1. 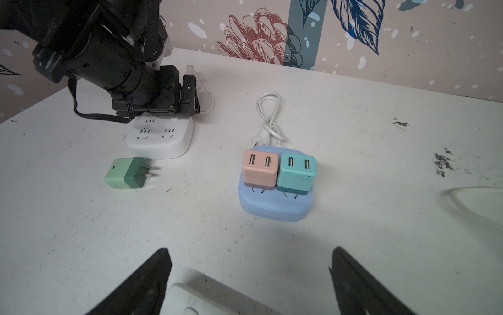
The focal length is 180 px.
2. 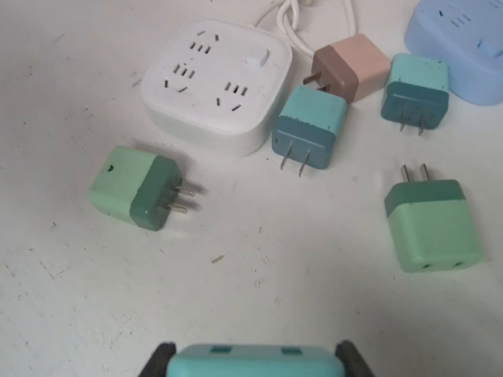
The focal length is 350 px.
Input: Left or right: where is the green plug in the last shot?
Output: right
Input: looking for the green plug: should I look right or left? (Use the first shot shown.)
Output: left
